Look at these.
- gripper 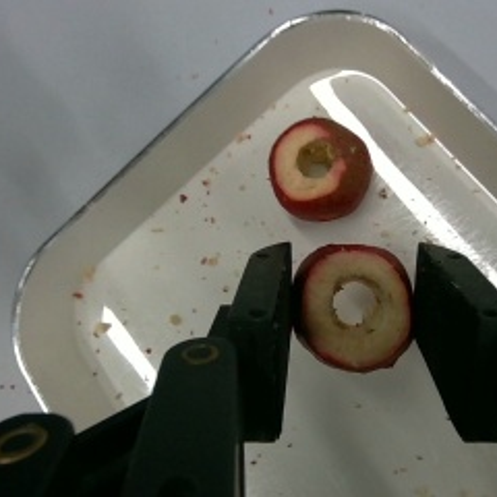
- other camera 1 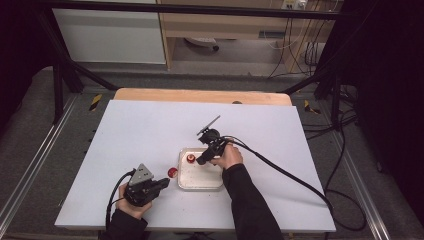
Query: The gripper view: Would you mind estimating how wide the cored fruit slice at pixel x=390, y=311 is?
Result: About 2.1 cm.
